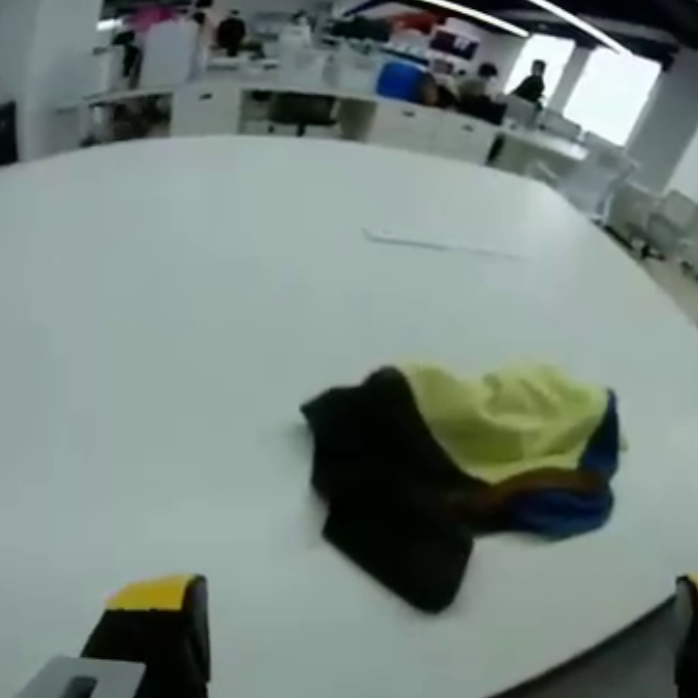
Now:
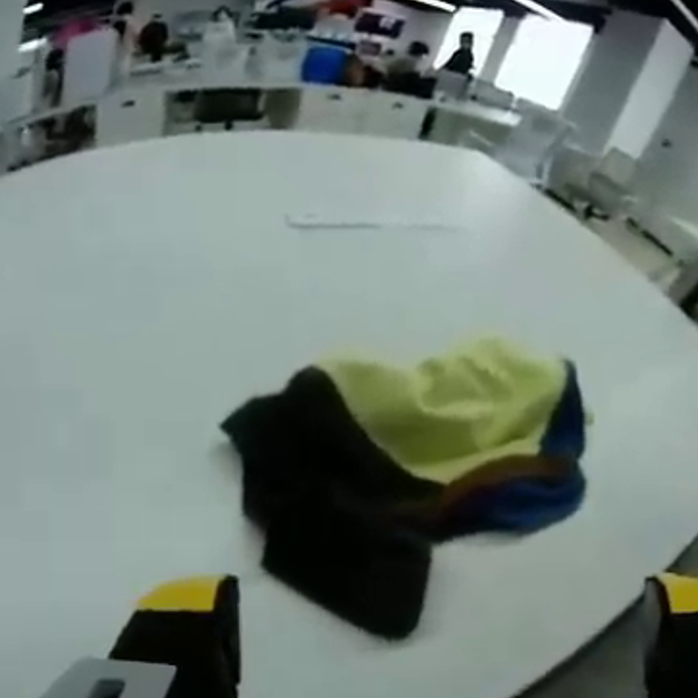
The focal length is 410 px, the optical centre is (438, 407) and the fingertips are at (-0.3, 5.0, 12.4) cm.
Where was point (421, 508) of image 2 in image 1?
[469, 503]
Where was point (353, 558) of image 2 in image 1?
[405, 537]
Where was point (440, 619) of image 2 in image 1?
[475, 601]
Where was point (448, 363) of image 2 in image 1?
[507, 381]
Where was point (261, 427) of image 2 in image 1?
[335, 414]
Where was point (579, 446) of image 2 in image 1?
[612, 468]
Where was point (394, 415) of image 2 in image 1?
[456, 418]
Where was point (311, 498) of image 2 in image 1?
[374, 482]
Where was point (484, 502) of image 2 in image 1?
[524, 505]
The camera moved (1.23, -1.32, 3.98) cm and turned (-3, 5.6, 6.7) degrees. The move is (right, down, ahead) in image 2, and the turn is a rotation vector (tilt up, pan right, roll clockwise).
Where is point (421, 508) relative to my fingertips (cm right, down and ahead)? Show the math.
Match in image 1: (469, 503)
Lens distortion: small
Corrected for the turn = (469, 503) rotated by (3, -5.6, -6.7) degrees = (438, 478)
Parallax in y = 478 − 508 = -30 px
Pixels from centre = 478 − 407 = 71 px
Depth = (focal length × move down − pixels from centre × move ahead) / parallax = (410 × (-1.32) − 71 × 3.98) / (-30) = (-541.2 − 282.58) / (-30) = -823.78 / (-30) = 27.5 cm
Right of the camera = (x − centre x) × depth / focal length = (421 − 438) × 27.5 / 410 = -1.1 cm
Down from the camera = (y − centre y) × depth / focal length = (508 − 407) × 27.5 / 410 = 6.8 cm
Offset = (right, down, depth) − fingertips = (-1.1, 6.8, 27.5) − (-0.3, 5.0, 12.4) = (-0.8, 1.8, 15.1) cm
Between the fingers? no
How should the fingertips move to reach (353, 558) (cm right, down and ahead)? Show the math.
Match in image 1: (405, 537)
Lens distortion: too large to triangulate
Depth by eye ≈ 23.6 cm
Right of the camera ≈ -5.2 cm
Down from the camera ≈ 9.2 cm
Offset = (right, down, depth) − fingertips = (-5.2, 9.2, 23.6) − (-0.3, 5.0, 12.4) = (-4.9, 4.2, 11.2) cm
Between the fingers? no
